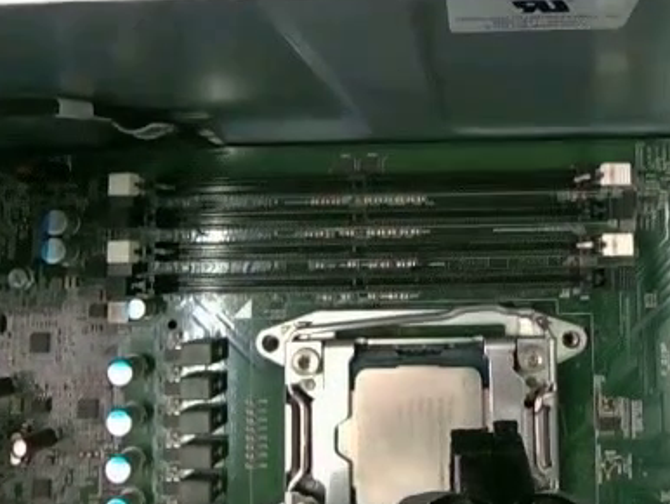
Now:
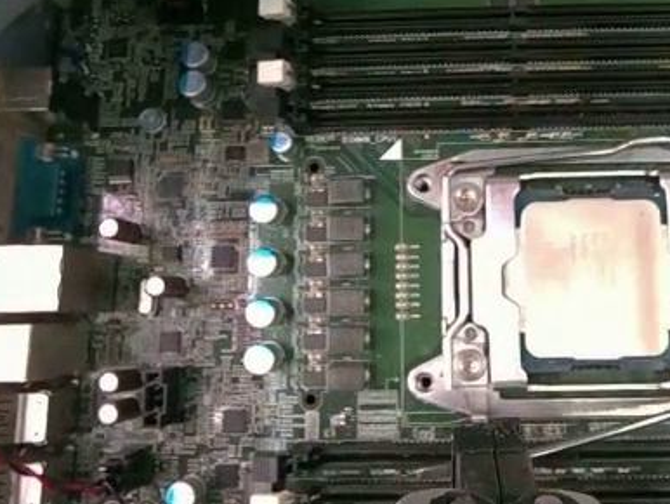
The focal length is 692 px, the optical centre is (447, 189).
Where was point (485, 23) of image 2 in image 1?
[329, 190]
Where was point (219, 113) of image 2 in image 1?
[83, 272]
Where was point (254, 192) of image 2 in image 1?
[115, 348]
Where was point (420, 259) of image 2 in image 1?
[268, 413]
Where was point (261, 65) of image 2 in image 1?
[110, 244]
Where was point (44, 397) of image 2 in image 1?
out of view
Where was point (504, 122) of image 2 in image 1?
[347, 283]
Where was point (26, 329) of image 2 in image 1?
out of view
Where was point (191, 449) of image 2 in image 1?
out of view
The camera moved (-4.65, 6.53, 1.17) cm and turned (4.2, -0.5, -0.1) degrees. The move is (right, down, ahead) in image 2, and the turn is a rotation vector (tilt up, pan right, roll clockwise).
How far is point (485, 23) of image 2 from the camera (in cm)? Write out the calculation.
In image 1: (329, 190)
Lens distortion: small
With the camera's turn undone = (329, 190) rotated by (-4.2, 0.5, 0.1) degrees = (335, 241)
Shift in y = 241 - 23 = 218 px
Pixels from centre = 241 - 189 = 52 px
Depth = (focal length * move down - pixels from centre * move ahead) / shift = (692 * 6.53 - 52 * 1.17) / 218 = (4518.76 - 60.84) / 218 = 4457.92 / 218 = 20.4 cm
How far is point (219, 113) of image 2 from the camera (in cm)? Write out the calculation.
In image 1: (83, 272)
Lens distortion: small
With the camera's turn undone = (83, 272) rotated by (-4.2, 0.5, 0.1) degrees = (86, 323)
Shift in y = 323 - 113 = 210 px
Pixels from centre = 323 - 189 = 134 px
Depth = (focal length * move down - pixels from centre * move ahead) / shift = (692 * 6.53 - 134 * 1.17) / 210 = (4518.76 - 156.78) / 210 = 4361.98 / 210 = 20.8 cm
